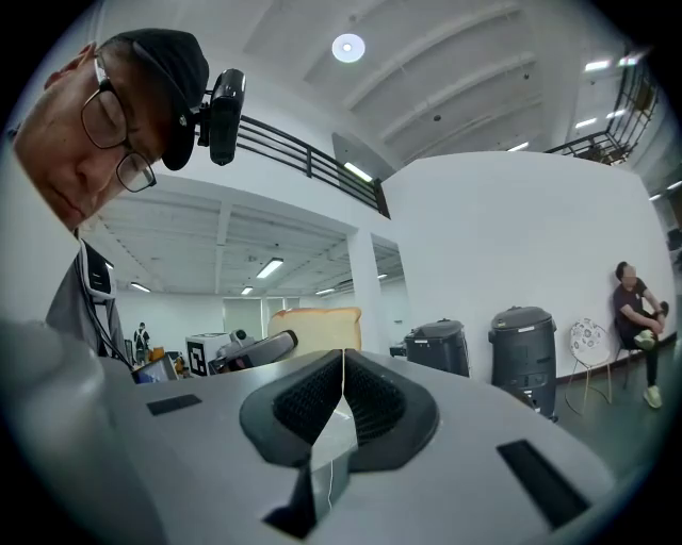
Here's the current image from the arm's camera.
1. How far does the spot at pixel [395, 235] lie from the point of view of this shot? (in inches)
106.2 in
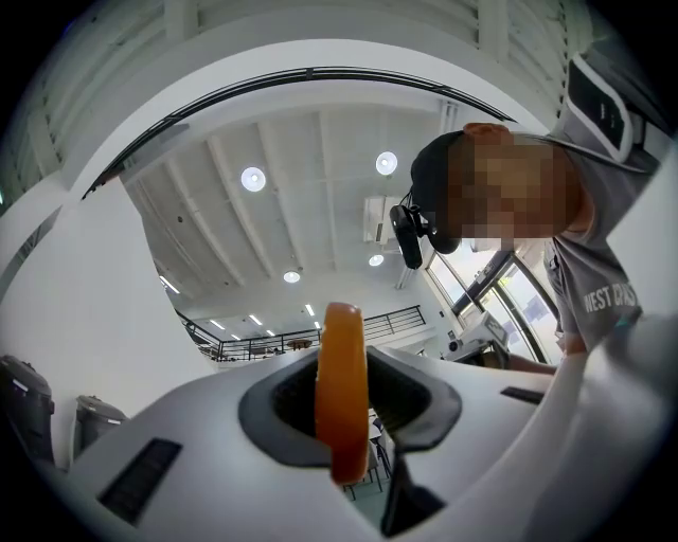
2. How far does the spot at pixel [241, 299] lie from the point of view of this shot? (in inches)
257.2 in
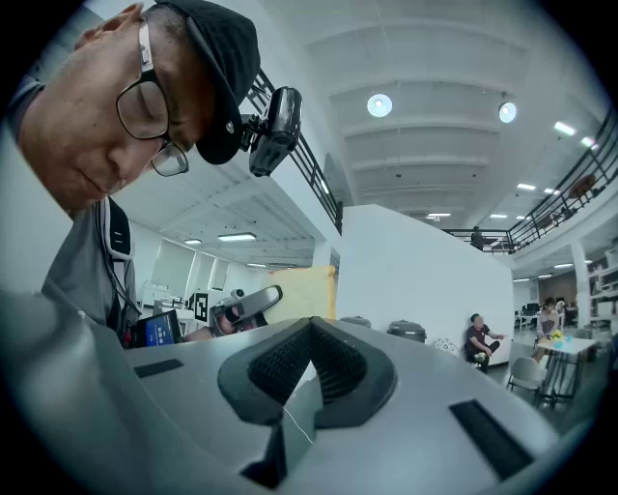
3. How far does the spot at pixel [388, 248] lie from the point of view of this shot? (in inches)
117.9 in
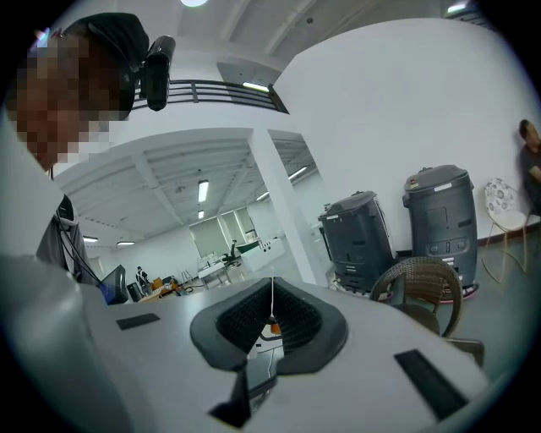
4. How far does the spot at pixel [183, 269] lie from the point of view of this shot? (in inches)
185.1 in
